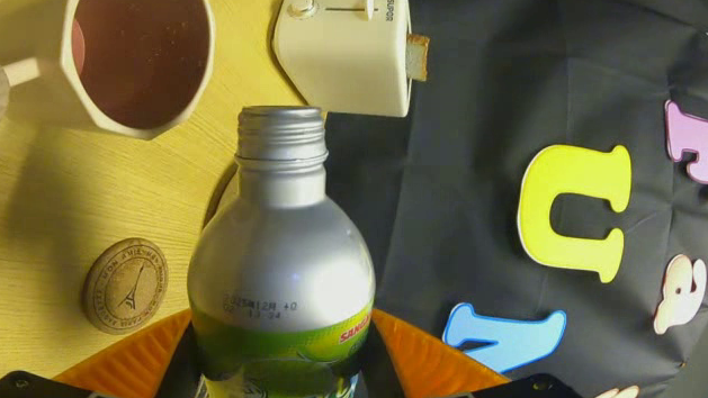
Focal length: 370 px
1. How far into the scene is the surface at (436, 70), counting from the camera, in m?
0.710 m
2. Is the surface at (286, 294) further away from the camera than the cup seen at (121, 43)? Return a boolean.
false
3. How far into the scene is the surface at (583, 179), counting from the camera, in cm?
66.2 cm
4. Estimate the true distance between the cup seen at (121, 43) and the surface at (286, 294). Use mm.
155 mm
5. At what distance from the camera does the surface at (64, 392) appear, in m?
0.060 m
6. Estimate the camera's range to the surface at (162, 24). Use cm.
13.1 cm
